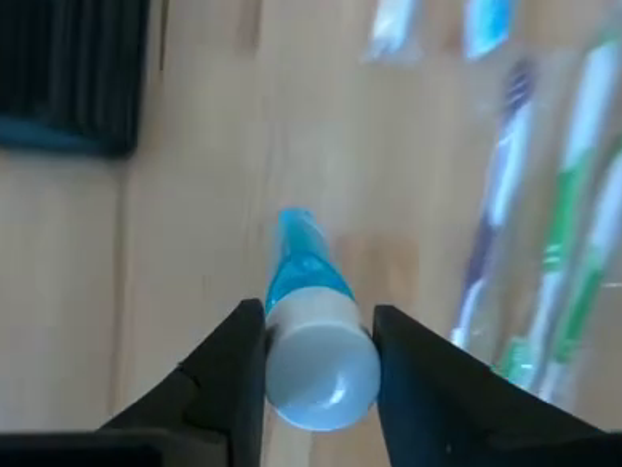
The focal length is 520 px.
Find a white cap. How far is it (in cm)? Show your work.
Pixel: (304, 319)
Opposite edges: (322, 288), (322, 431)
Size in the image = 431 - 288 = 143 px
True size ≈ 2.6 cm
Depth = focal length * true size / size in the image = 520 * 2.6 / 143 = 9.5 cm
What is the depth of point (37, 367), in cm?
25.1
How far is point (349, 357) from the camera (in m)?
0.093
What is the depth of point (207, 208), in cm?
25.2
